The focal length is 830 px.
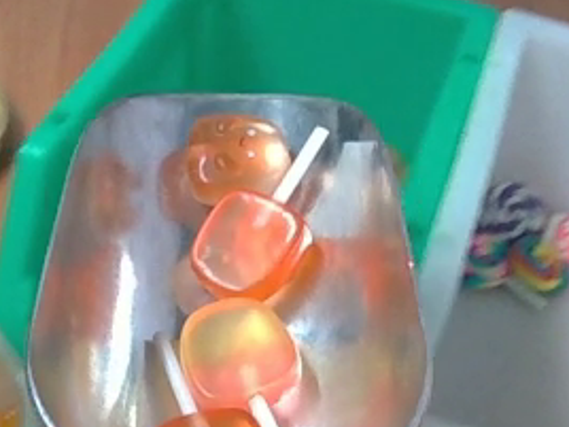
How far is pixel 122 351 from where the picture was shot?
0.119 meters

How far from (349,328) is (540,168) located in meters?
0.244

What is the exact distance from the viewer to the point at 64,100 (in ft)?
0.862

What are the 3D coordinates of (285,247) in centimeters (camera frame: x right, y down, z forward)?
(0.0, 0.6, 14.3)

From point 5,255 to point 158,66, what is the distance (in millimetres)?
96

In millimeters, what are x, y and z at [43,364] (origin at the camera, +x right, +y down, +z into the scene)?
(-33, 21, 111)

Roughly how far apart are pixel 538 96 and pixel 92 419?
264 mm

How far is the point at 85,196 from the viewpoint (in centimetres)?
14.4

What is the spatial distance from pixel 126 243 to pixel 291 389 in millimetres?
39

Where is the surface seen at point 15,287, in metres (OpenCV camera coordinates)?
(-0.082, 0.023, 0.248)

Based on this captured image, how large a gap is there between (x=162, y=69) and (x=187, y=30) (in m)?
0.024

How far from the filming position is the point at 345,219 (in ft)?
0.484

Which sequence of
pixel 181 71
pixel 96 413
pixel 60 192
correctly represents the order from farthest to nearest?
pixel 181 71 > pixel 60 192 > pixel 96 413

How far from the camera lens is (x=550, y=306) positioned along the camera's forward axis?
1.083 ft

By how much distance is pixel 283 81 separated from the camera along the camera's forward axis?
1.160ft

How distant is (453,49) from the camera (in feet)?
1.072

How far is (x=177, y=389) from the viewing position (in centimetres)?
11.7

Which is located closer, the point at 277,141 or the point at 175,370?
the point at 175,370

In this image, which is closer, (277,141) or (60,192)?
(277,141)

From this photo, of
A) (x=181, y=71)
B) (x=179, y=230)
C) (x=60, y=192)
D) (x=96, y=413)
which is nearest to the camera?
(x=96, y=413)

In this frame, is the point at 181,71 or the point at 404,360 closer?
the point at 404,360

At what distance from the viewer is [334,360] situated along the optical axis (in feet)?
0.408
